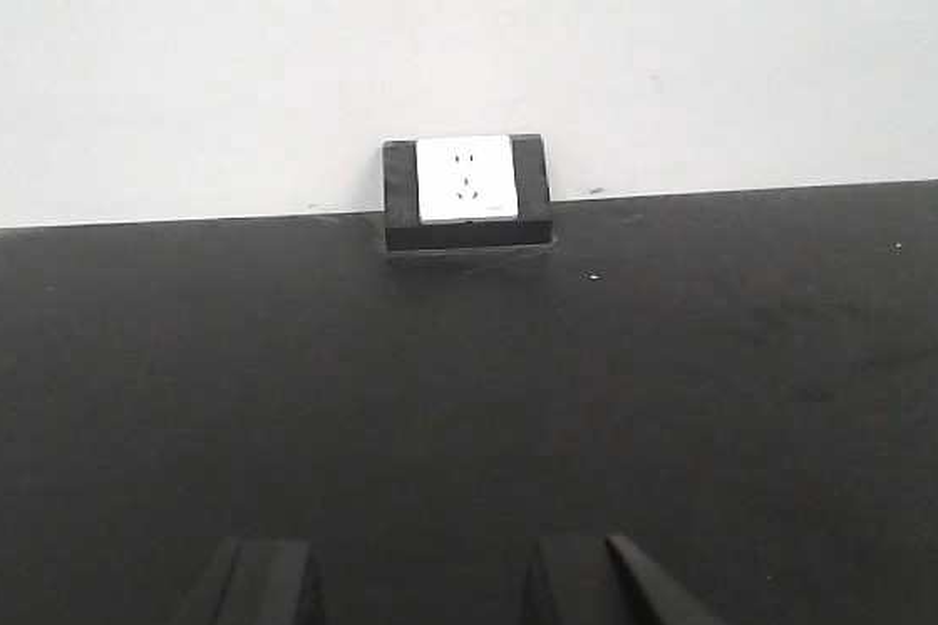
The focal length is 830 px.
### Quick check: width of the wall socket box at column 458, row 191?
5.8in

